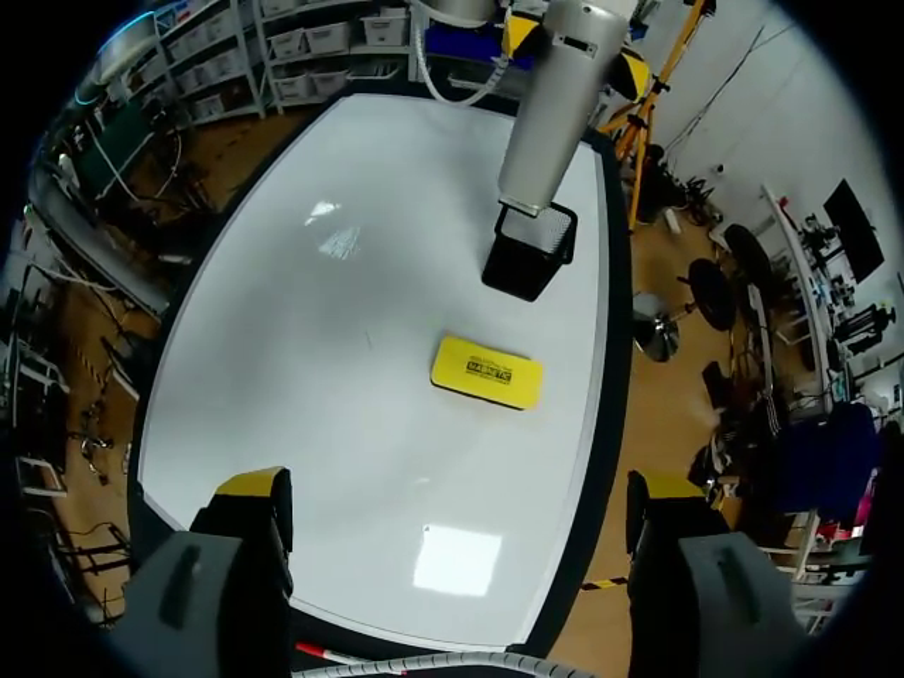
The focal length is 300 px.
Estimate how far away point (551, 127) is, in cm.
15.3
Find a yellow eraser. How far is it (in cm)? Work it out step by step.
Position in the image: (469, 367)
Opposite edges: (436, 358), (539, 390)
Size in the image = √((539 - 436)² + (390 - 358)²) = 108 px
True size ≈ 10.8 cm
Depth = focal length · true size / size in the image = 300 · 10.8 / 108 = 30.0 cm
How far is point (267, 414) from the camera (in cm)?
27.8
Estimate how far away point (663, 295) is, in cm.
139.1
